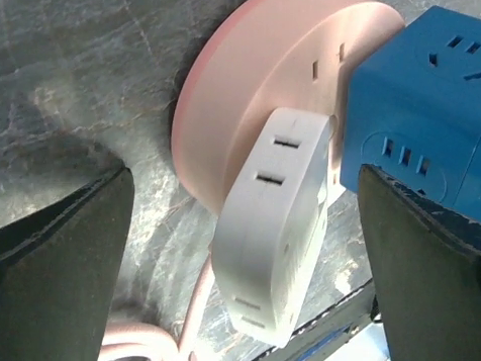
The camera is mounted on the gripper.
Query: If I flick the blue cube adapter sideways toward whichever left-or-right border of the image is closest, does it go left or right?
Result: right
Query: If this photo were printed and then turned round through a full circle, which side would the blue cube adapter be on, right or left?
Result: right
